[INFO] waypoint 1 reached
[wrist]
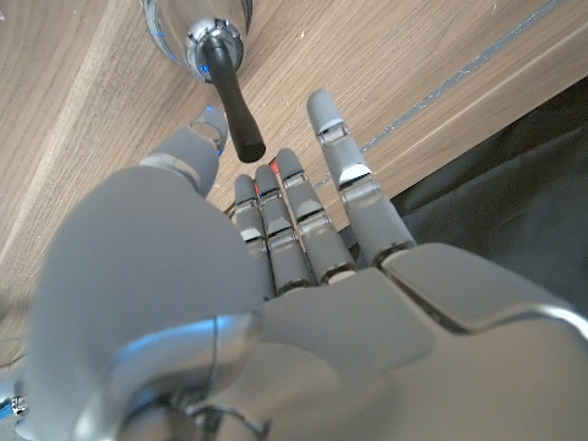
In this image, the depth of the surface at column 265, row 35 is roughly 22.6 cm.
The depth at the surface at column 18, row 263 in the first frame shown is 32.2 cm.
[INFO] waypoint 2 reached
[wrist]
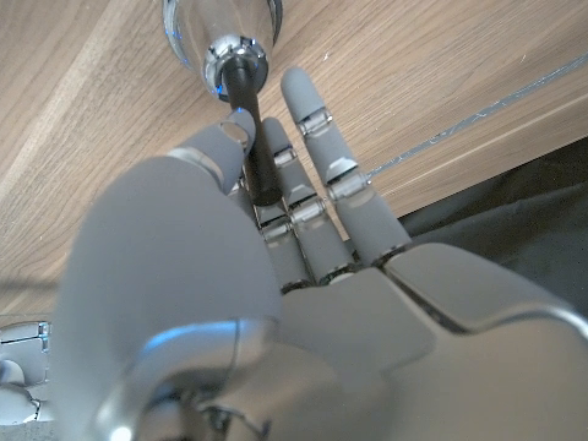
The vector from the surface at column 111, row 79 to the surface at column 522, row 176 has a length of 67.1 cm.
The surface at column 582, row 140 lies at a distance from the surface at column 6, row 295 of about 103.7 cm.
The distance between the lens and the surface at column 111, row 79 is 17.9 cm.
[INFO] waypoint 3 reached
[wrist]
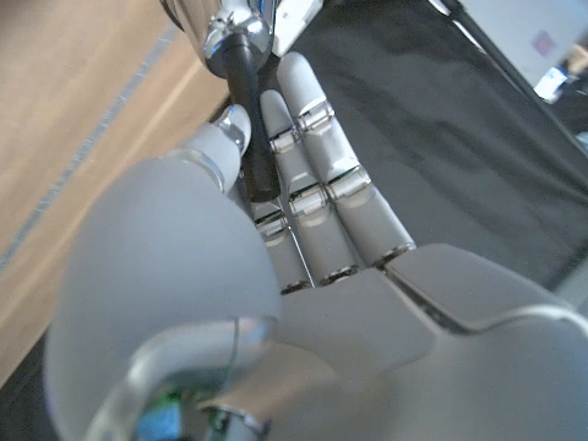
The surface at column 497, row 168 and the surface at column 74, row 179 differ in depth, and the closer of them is the surface at column 74, row 179.
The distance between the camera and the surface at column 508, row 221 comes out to 61.6 cm.
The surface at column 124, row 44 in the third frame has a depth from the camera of 31.5 cm.
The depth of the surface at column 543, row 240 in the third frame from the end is 52.1 cm.
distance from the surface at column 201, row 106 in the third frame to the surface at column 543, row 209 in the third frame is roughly 71.9 cm
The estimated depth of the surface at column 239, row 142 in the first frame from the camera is 13.6 cm.
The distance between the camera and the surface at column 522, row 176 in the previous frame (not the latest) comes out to 57.0 cm.
